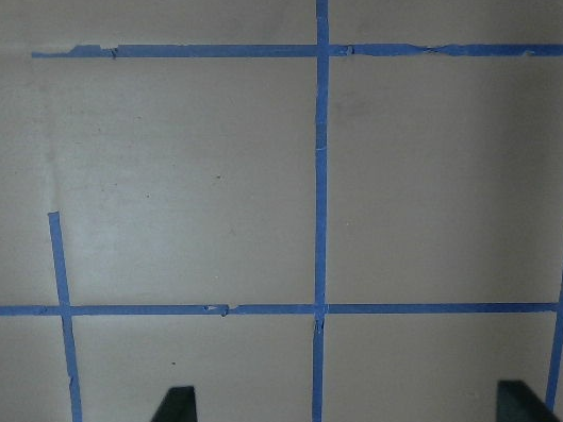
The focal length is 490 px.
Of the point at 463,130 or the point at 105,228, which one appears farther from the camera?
the point at 105,228

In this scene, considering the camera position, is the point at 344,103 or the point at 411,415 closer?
the point at 344,103

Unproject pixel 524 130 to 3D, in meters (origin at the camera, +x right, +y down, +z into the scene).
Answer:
(0.216, -0.072, 0.432)

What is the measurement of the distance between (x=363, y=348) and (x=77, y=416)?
0.30m

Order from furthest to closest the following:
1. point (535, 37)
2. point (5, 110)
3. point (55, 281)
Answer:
point (55, 281), point (5, 110), point (535, 37)

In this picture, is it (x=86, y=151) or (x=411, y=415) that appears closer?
(x=86, y=151)

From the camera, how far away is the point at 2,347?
19.48 inches

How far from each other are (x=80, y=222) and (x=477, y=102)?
0.37m

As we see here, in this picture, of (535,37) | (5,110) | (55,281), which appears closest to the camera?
(535,37)

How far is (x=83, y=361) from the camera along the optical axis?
1.631 feet

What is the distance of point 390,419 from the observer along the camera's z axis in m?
0.51

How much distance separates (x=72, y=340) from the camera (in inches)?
19.31

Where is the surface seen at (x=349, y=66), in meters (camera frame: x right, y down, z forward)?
(0.058, -0.124, 0.423)

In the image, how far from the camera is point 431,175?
17.49 inches

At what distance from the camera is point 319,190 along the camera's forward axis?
1.477 ft

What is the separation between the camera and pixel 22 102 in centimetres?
44.0

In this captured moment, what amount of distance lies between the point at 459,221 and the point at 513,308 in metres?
0.11

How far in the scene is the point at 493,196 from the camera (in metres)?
0.45

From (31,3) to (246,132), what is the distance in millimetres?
205

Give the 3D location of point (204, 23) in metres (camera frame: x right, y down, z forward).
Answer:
(-0.064, -0.157, 0.420)

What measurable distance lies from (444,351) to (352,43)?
309mm

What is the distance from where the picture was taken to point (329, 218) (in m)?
0.46

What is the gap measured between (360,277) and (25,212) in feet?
1.03
